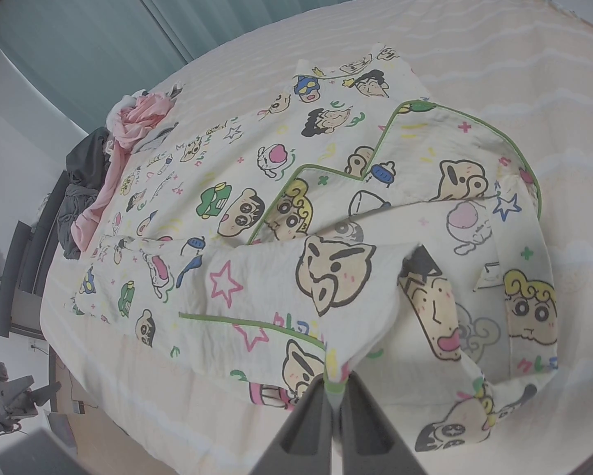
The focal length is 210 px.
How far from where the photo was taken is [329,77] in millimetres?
260

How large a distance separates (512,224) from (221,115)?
0.420m

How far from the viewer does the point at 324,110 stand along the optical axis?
8.85 inches

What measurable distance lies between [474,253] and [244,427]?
20.8 cm

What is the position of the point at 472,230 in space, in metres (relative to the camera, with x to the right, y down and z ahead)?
(0.122, -0.008, 0.118)

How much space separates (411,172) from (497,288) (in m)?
0.099

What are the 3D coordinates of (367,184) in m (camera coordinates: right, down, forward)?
(0.050, -0.039, 0.147)

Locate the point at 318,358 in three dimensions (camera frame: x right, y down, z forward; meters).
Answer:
(0.009, 0.054, 0.086)

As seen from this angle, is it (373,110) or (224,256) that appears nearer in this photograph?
(224,256)

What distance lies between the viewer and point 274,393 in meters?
0.108

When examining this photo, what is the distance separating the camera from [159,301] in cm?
19.5

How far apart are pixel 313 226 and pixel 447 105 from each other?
0.628 feet

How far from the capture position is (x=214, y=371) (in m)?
0.118

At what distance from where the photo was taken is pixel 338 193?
152 mm

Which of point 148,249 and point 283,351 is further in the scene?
point 148,249

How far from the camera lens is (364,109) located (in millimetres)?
178

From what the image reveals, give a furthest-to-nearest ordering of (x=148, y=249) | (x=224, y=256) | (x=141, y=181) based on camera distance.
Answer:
(x=141, y=181) → (x=148, y=249) → (x=224, y=256)

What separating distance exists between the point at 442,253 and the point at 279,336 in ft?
0.378

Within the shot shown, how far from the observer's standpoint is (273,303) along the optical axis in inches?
4.15

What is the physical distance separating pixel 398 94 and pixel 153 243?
1.016 ft

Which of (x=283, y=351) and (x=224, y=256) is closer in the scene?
(x=283, y=351)

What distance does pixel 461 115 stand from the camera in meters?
0.106

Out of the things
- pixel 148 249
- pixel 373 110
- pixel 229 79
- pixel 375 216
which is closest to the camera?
pixel 375 216
